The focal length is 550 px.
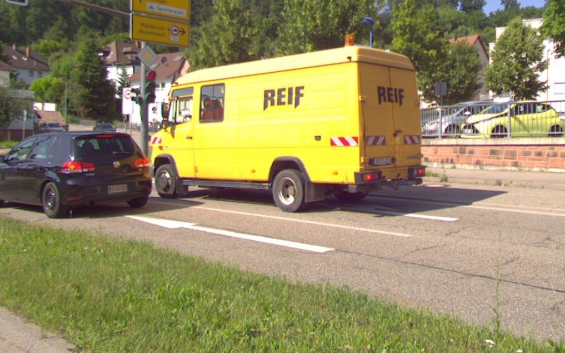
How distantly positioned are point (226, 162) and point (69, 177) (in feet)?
9.02

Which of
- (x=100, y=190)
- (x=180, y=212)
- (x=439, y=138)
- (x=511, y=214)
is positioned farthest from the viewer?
(x=439, y=138)

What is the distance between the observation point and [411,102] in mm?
9825

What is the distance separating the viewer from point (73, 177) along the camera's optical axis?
380 inches

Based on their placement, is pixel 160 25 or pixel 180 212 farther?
pixel 160 25

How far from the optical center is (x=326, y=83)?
9.12 meters

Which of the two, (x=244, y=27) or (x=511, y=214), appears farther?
(x=244, y=27)

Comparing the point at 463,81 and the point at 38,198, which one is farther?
the point at 463,81

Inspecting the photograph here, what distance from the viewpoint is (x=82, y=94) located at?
82.9 meters

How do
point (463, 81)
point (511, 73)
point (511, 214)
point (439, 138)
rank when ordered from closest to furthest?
point (511, 214)
point (439, 138)
point (511, 73)
point (463, 81)

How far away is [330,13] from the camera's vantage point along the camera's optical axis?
21.4 m

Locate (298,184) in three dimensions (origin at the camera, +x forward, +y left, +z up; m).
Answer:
(9.56, -0.30, -0.14)

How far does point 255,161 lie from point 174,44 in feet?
37.2

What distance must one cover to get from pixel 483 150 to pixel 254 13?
796 inches

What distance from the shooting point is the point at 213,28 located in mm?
31973

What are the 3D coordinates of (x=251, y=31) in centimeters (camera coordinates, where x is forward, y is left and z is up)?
(3232, 178, 829)

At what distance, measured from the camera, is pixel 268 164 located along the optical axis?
33.2 feet

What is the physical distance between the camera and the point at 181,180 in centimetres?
1218

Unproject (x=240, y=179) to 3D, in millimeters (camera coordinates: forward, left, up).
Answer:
(10717, 774, -39)

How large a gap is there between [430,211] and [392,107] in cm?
189

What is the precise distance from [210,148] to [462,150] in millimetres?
8601

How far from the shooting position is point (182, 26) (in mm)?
20424

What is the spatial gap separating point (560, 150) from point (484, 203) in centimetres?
565
